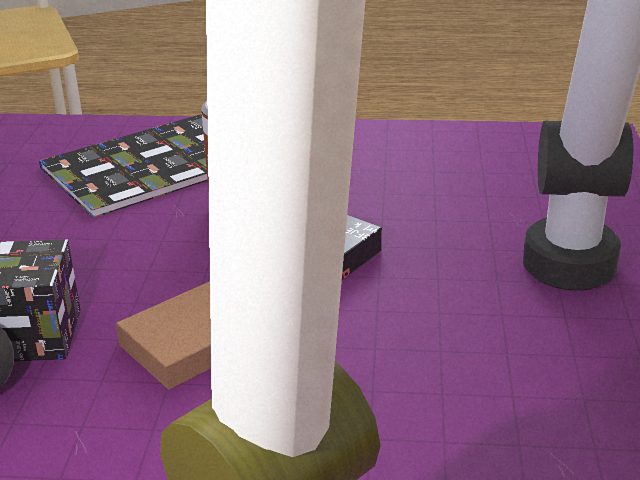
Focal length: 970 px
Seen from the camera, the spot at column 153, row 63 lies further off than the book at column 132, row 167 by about 237.0 cm.
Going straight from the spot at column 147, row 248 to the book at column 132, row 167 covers 16.5 cm.
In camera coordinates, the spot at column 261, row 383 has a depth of 39.8 cm.
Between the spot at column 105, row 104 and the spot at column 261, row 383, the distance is 288.0 cm.
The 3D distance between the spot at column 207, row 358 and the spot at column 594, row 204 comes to 36.4 cm.
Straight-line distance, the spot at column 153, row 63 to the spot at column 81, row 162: 244.0 cm.
